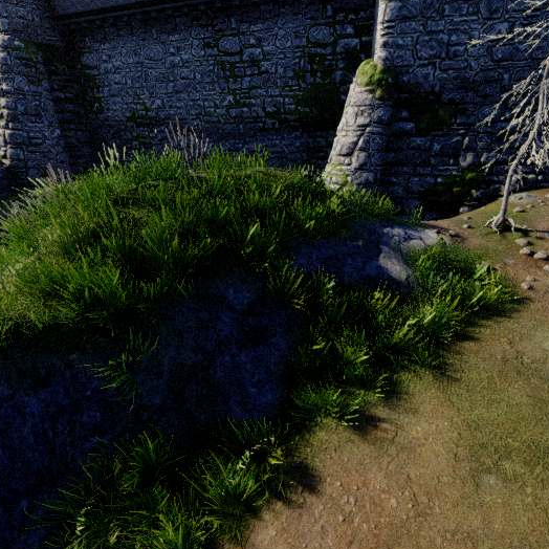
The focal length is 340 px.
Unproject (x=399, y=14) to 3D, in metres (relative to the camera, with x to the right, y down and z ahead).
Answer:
(4.48, -9.30, 12.08)

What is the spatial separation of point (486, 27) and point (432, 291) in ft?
34.6

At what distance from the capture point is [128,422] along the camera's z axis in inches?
196

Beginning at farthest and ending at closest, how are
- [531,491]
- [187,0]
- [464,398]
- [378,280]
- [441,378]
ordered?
[187,0]
[378,280]
[441,378]
[464,398]
[531,491]

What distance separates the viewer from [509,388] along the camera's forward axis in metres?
5.61

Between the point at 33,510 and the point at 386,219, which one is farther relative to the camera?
the point at 386,219

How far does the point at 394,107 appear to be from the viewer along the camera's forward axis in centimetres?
1326

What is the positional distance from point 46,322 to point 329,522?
487 cm

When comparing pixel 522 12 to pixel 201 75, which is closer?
pixel 522 12

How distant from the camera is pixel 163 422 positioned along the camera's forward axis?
513 centimetres

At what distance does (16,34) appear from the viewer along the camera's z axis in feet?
62.8

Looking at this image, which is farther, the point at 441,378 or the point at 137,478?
the point at 441,378

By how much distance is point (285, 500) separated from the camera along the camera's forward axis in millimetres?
4433

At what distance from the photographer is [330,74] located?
1691 cm

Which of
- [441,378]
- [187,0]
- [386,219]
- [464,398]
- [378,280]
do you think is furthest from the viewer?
[187,0]

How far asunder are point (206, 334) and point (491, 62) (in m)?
14.1

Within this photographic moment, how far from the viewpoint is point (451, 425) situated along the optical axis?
5152 mm

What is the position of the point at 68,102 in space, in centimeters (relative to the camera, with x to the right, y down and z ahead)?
(-1326, -1109, 2182)

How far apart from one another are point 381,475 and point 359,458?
359 mm

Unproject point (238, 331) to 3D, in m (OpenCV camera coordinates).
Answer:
(-0.65, 1.04, 6.06)

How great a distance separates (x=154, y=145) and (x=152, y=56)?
4.86 meters

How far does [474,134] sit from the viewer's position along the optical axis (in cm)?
1291

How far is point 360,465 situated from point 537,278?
264 inches
